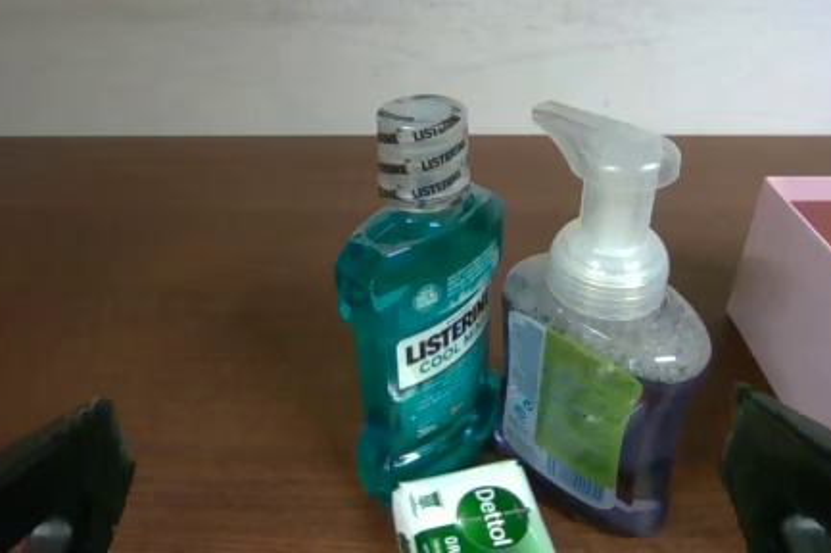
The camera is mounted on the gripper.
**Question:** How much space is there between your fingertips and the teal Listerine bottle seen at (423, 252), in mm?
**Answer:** 120 mm

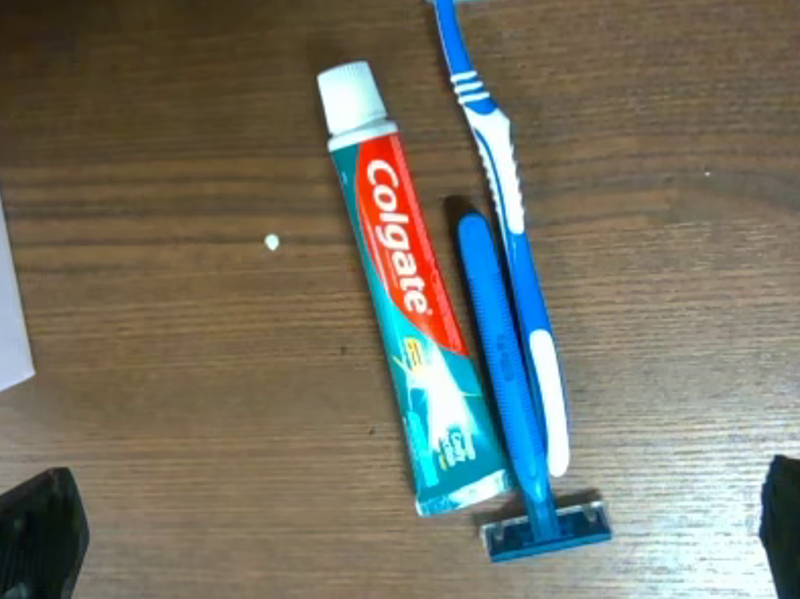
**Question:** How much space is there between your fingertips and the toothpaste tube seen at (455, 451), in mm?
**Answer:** 119 mm

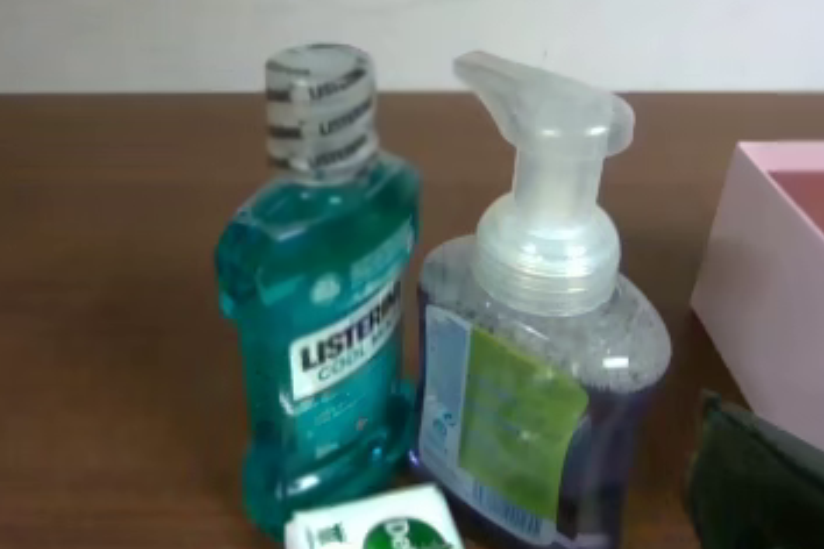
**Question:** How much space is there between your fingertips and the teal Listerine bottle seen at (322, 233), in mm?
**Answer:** 121 mm

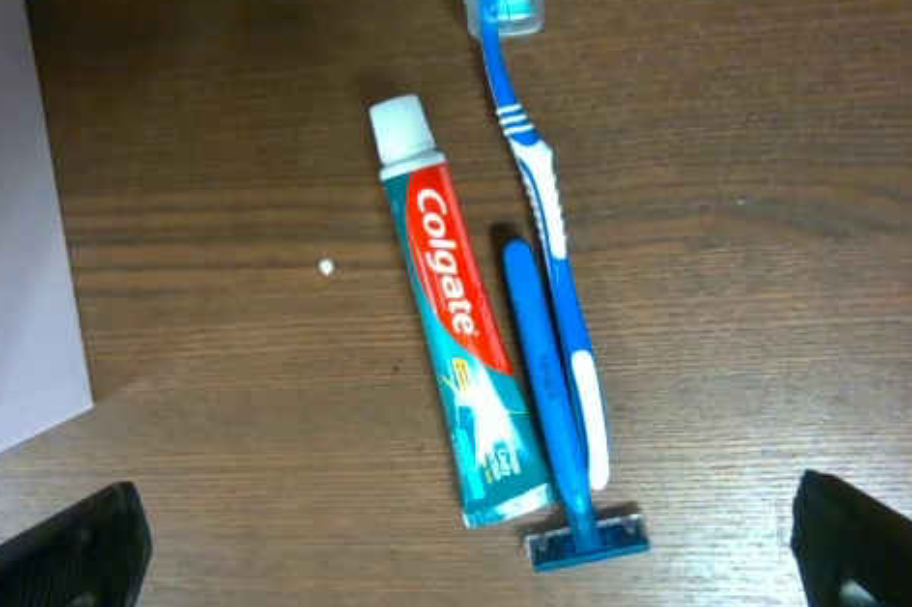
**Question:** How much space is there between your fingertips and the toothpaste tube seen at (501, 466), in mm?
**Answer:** 119 mm

